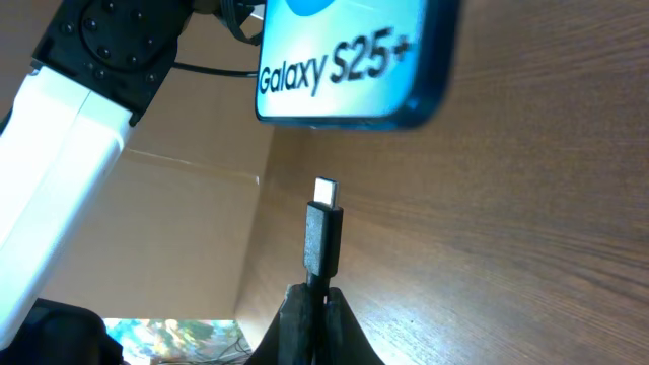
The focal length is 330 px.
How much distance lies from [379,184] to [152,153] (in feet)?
1.887

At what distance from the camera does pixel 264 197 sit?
0.881m

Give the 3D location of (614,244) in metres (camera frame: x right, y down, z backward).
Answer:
(0.207, 0.045, -0.230)

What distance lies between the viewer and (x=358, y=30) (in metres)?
0.067

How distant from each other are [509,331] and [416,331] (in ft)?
0.358

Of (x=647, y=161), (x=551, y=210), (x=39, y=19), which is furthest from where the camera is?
(x=39, y=19)

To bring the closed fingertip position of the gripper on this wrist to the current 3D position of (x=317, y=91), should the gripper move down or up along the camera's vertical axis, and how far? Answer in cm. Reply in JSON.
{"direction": "up", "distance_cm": 5.6}

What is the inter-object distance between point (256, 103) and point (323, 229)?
0.051 metres

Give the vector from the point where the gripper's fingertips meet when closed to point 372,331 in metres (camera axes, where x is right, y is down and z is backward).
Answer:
(0.066, 0.158, -0.329)

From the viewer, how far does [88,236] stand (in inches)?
29.39

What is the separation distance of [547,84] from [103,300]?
94.7 centimetres

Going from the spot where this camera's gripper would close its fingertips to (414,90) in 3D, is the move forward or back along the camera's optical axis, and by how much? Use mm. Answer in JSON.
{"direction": "back", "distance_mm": 39}

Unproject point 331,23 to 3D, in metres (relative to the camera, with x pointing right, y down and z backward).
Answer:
(0.002, -0.036, -0.076)

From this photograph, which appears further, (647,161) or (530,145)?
(530,145)

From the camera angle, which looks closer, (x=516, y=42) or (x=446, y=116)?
(x=516, y=42)

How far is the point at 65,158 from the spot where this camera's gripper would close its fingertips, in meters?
0.192

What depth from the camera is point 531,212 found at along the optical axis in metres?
0.283

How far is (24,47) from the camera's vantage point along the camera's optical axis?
25.50 inches

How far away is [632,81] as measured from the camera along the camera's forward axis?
241 millimetres

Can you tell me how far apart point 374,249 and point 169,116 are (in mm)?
597

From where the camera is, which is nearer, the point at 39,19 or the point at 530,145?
the point at 530,145

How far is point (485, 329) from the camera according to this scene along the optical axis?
0.297 m

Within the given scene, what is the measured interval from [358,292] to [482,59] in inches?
13.13

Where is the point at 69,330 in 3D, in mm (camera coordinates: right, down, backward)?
(-200, 118, -258)

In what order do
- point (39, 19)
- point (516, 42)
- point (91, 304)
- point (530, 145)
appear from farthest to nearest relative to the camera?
point (91, 304) → point (39, 19) → point (516, 42) → point (530, 145)

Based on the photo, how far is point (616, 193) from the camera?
0.235 metres

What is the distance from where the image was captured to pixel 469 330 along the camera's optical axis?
310mm
